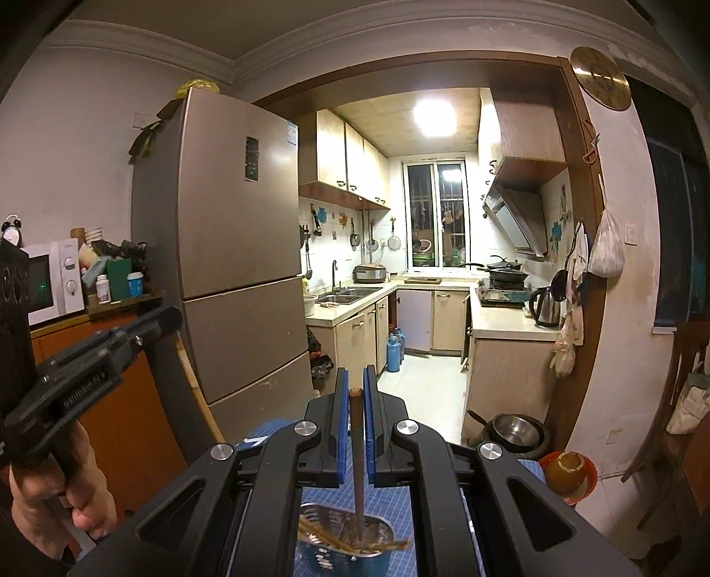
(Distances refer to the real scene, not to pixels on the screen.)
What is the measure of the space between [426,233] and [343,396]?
11.046ft

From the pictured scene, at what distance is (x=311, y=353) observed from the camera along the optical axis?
1643 millimetres

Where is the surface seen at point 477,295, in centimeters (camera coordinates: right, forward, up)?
(102.1, 210.9, 5.9)

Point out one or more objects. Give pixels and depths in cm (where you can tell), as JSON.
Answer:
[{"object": "darker chopstick", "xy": [358, 466]}, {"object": "microwave", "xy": [49, 280]}, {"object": "tall fridge", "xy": [231, 249], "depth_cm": 82.2}]

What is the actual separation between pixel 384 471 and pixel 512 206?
77.69 inches

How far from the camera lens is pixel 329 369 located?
1.652 metres

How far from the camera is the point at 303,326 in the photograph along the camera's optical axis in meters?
1.201

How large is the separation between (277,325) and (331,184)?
1.220 meters

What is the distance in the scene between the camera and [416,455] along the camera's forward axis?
0.223 feet

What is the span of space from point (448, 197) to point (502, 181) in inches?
62.67

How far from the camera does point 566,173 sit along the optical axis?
100.7cm

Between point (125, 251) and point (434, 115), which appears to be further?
point (434, 115)

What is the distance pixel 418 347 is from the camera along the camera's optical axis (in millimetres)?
2956

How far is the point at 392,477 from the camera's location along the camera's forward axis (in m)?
0.066

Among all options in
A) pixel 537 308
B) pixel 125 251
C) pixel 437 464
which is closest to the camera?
pixel 437 464

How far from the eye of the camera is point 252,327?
3.040ft

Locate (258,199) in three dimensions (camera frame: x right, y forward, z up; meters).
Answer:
(-0.344, 0.898, 0.373)

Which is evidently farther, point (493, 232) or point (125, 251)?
point (493, 232)
